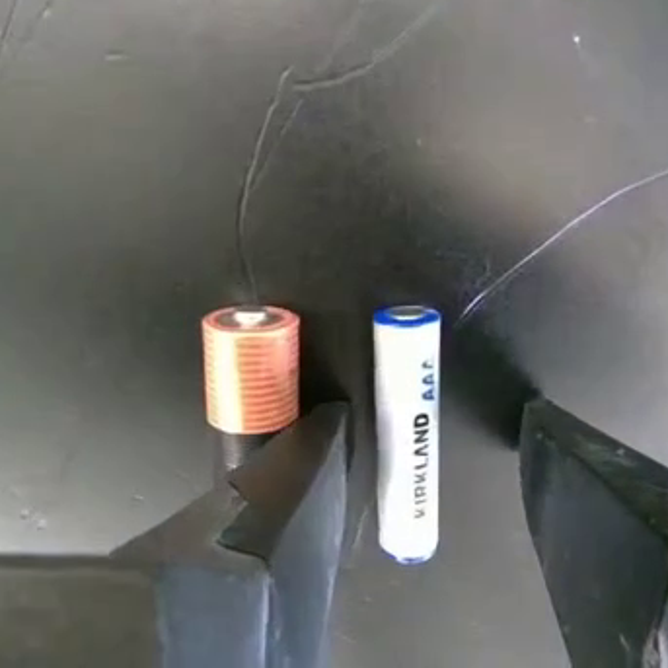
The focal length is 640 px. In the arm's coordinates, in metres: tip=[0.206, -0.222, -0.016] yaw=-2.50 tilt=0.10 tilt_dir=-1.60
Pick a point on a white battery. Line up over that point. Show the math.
White battery: pixel (406, 435)
Where the gripper would land: (426, 427)
Error right in the image ≈ -0.006 m
Error up in the image ≈ 0.006 m
Image right, in the arm's axes = (cos(yaw), sin(yaw)) = (cos(-2.50), sin(-2.50)) = (-0.801, -0.598)
Image up, in the arm's axes = (-sin(yaw), cos(yaw)) = (0.598, -0.801)
Move = error right × image right + error up × image up = -0.006 × (-0.801, -0.598) + 0.006 × (0.598, -0.801) = (0.008, -0.001) m
Target = tip + move = (0.206, -0.222) + (0.008, -0.001) = (0.214, -0.223) m
Length of the move = √(0.008² + (-0.001)²) = 0.008 m
Lined up to begin with (within 0.02 m)? 0.008 < 0.02, so yes
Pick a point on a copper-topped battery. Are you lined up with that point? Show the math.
Copper-topped battery: pixel (254, 369)
Where the gripper would land: (426, 427)
Error right in the image ≈ -0.027 m
Error up in the image ≈ 0.018 m
Image right, in the arm's axes = (cos(yaw), sin(yaw)) = (cos(-2.50), sin(-2.50)) = (-0.801, -0.598)
Image up, in the arm's axes = (-sin(yaw), cos(yaw)) = (0.598, -0.801)
Move = error right × image right + error up × image up = -0.027 × (-0.801, -0.598) + 0.018 × (0.598, -0.801) = (0.032, 0.002) m
Target = tip + move = (0.206, -0.222) + (0.032, 0.002) = (0.238, -0.220) m
Length of the move = √(0.032² + 0.002²) = 0.032 m
Lined up (within 0.02 m)? 0.032 ≥ 0.02, so no
